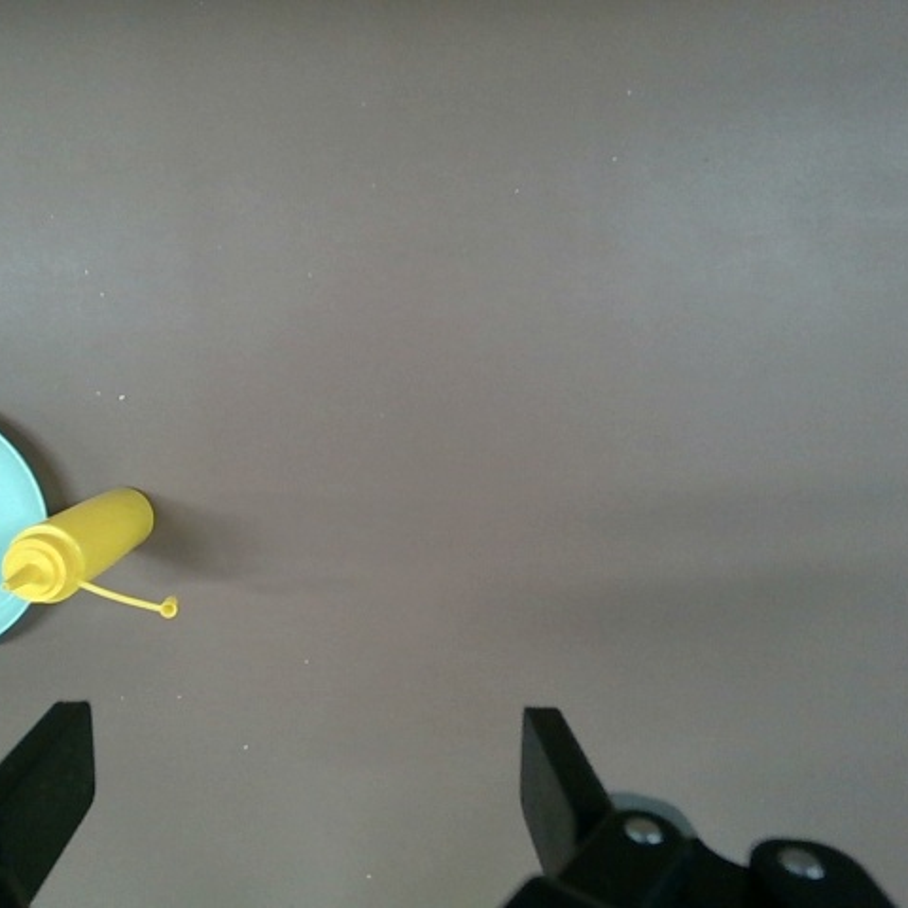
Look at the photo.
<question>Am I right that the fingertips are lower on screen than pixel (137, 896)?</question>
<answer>No</answer>
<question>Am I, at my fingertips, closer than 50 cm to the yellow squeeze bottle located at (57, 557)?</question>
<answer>Yes</answer>
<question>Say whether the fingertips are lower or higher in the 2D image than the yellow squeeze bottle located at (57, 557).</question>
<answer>Lower</answer>
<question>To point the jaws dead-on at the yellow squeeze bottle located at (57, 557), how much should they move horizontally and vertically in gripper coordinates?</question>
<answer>16.0 cm left; 2.6 cm down</answer>
